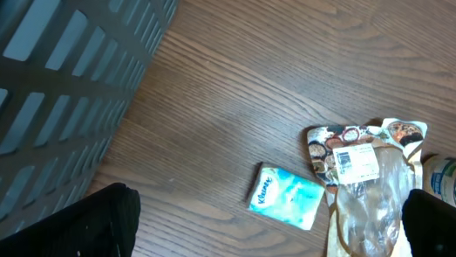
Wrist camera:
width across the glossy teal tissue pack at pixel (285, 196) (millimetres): 51
